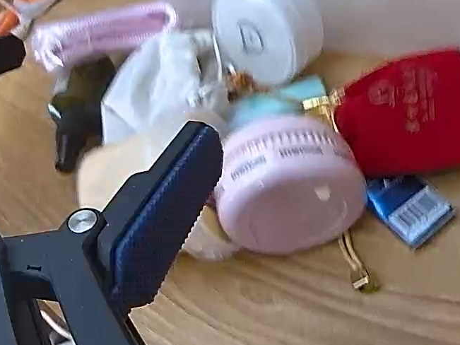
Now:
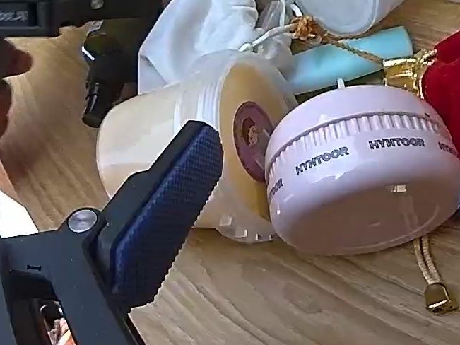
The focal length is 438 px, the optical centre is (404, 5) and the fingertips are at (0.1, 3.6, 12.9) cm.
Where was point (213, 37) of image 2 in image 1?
[165, 91]
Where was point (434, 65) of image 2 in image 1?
[342, 103]
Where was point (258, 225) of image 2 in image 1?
[218, 246]
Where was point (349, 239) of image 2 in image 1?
[286, 238]
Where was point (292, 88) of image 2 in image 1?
[232, 126]
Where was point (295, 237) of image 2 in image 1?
[242, 235]
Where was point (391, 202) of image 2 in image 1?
[318, 205]
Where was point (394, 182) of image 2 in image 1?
[318, 187]
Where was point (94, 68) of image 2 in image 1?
[61, 124]
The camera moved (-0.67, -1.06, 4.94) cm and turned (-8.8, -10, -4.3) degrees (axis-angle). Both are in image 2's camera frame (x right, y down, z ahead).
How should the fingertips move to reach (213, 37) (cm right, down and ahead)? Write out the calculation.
Same point in image 1: (165, 91)
Lens distortion: too large to triangulate
Estimated depth ~ 17.7 cm
Right of the camera ~ -8.3 cm
Down from the camera ~ 1.4 cm
From the fingertips = (right, down, depth) - fingertips = (-8.3, 1.4, 17.7) - (0.1, 3.6, 12.9) = (-8.4, -2.2, 4.8) cm
Between the fingers? no
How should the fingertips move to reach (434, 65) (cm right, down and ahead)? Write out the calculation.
Same point in image 1: (342, 103)
Lens distortion: small
With the camera's turn undone = (342, 103) rotated by (8.8, 10, 4.3) degrees = (415, 32)
Parallax in y = 32 - 65 = -33 px
Pixels from centre = 32 - 5 = 27 px
Depth = (focal length * move down - pixels from centre * move ahead) / parallax = (438 * (-1.06) - 27 * 4.94) / (-33) = (-464.28 - 133.38) / (-33) = -597.66 / (-33) = 18.1 cm
Right of the camera = (x - centre x) * depth / focal length = (434 - 404) * 18.1 / 438 = 1.2 cm
Down from the camera = (y - centre y) * depth / focal length = (65 - 5) * 18.1 / 438 = 2.5 cm
From the fingertips = (right, down, depth) - fingertips = (1.2, 2.5, 18.1) - (0.1, 3.6, 12.9) = (1.1, -1.1, 5.2) cm
Between the fingers? no
